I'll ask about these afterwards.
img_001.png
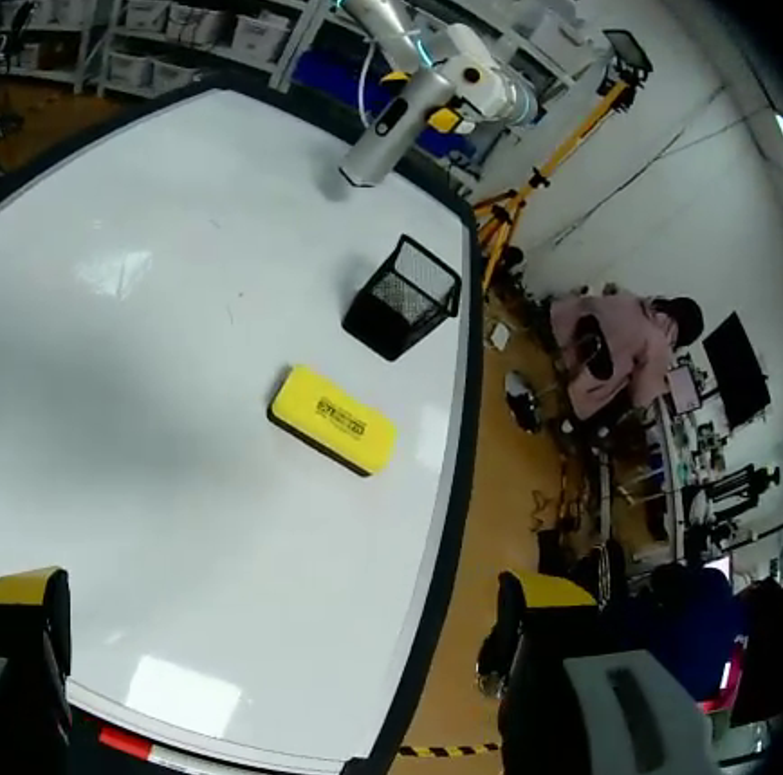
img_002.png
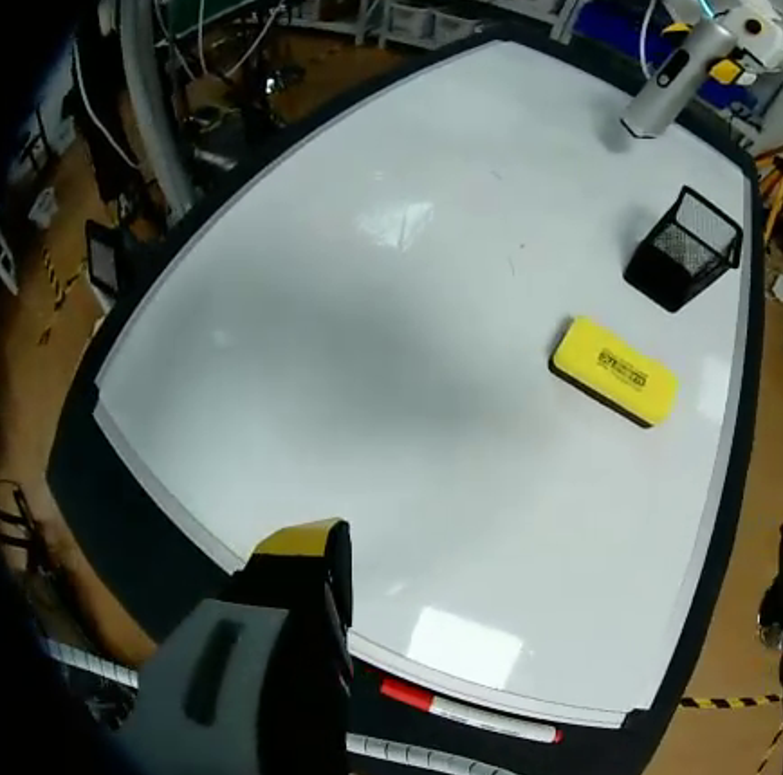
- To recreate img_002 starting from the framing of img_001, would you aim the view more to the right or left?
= left
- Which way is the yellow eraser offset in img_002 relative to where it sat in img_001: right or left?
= right
